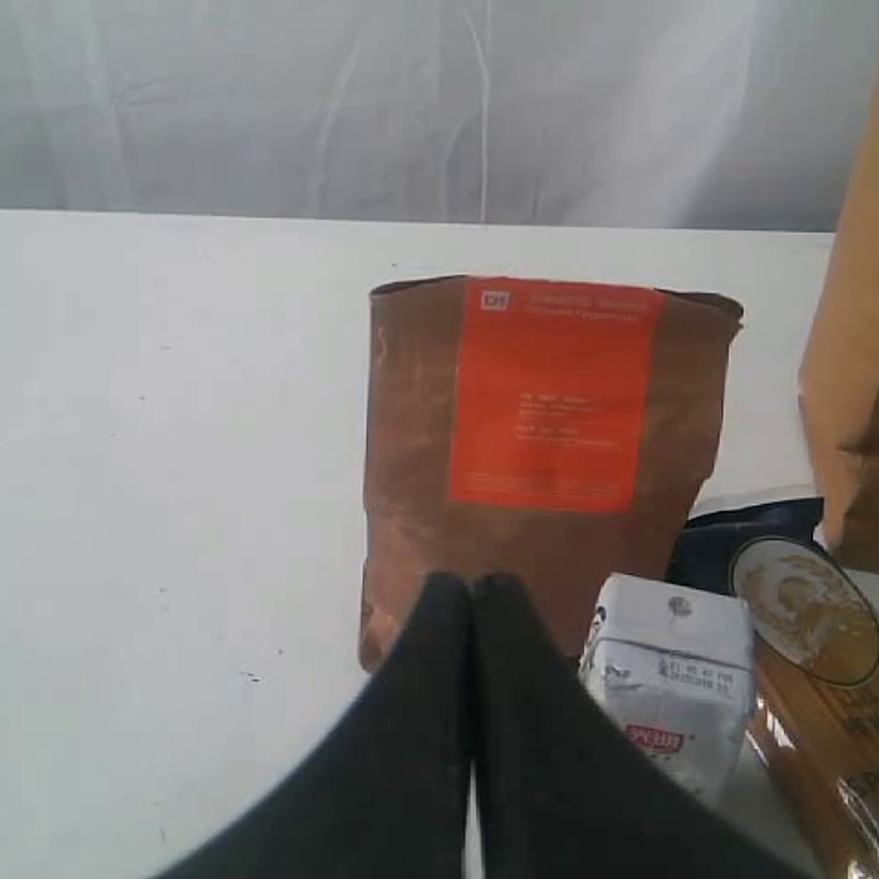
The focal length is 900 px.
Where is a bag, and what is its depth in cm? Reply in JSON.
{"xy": [544, 412], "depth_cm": 30.8}
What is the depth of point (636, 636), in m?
0.26
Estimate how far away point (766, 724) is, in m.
0.34
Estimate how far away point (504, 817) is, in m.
0.07
